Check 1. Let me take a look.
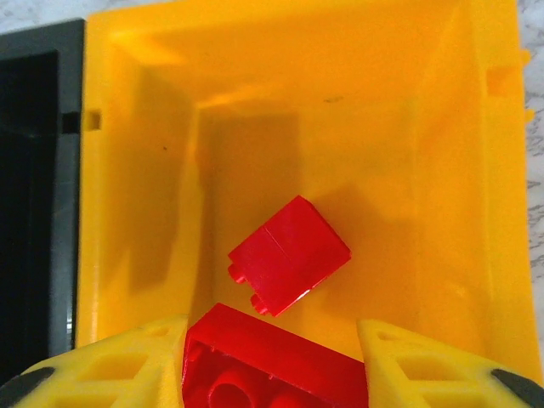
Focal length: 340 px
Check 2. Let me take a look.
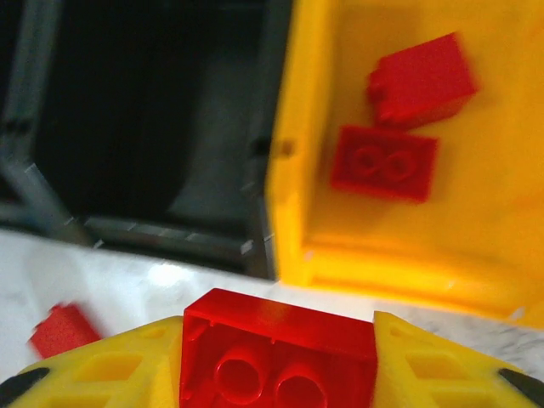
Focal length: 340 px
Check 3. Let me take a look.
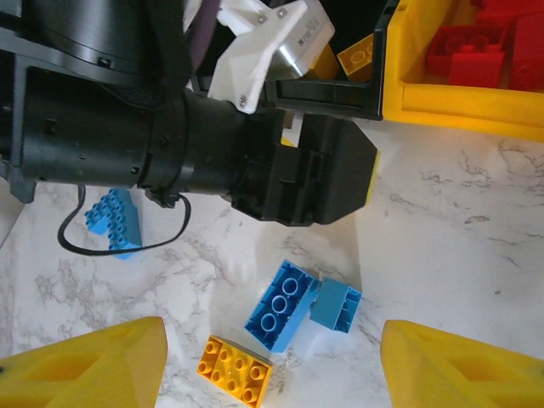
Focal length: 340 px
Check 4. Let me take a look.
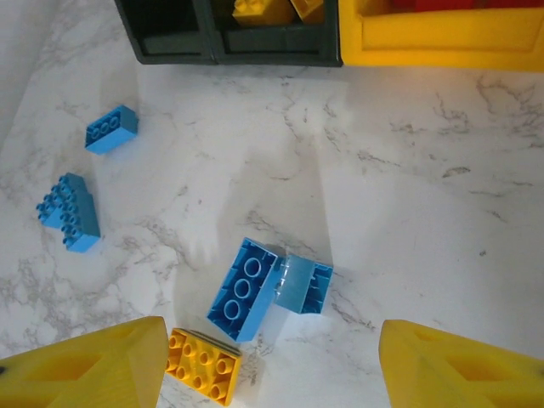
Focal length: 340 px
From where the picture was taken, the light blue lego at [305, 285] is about 195 mm away.
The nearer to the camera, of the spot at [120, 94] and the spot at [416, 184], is the spot at [416, 184].
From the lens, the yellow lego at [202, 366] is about 230 mm away.
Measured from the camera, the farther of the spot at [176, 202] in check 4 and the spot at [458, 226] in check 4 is the spot at [176, 202] in check 4.
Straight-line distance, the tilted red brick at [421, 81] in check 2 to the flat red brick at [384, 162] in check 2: 41 mm.
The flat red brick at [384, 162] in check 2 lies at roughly 168 mm from the camera.
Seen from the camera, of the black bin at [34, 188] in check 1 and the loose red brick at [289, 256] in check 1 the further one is the black bin.
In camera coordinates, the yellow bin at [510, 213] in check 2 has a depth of 172 mm.
